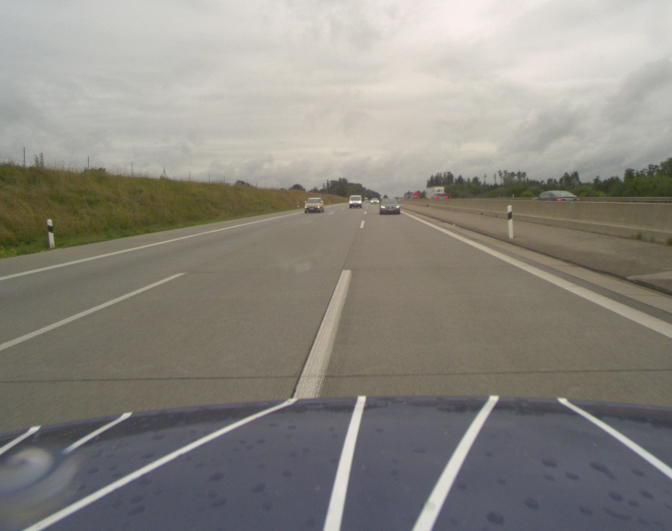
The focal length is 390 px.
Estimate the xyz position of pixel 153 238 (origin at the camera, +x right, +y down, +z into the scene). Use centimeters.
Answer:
(-805, -129, 1797)

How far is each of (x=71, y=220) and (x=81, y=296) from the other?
1587 centimetres

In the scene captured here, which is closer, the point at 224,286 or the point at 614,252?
the point at 224,286

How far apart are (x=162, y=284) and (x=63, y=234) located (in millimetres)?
14460

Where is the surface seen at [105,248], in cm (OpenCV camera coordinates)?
(-853, -75, 1529)

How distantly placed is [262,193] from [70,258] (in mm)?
51780

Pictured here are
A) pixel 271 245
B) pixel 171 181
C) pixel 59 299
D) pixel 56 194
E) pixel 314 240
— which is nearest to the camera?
pixel 59 299

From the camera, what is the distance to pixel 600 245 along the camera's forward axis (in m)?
9.86

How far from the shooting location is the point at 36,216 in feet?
63.0

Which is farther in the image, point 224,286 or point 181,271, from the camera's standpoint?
point 181,271

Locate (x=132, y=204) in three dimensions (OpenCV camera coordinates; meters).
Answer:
(-13.56, -4.28, 26.95)

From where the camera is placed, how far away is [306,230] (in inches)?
774

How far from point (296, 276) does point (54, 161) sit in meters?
23.8

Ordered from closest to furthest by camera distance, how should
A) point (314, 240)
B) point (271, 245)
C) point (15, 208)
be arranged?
1. point (271, 245)
2. point (314, 240)
3. point (15, 208)

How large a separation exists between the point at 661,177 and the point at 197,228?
236ft

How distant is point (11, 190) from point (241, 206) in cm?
2721

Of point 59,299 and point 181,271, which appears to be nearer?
point 59,299

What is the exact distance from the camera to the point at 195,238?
58.1 ft

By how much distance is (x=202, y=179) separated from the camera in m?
45.1

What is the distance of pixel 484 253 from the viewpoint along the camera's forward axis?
1070 cm

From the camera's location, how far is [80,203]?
22.8 meters

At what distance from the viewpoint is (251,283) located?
26.8 ft

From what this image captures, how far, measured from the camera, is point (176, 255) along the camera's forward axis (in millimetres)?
12449
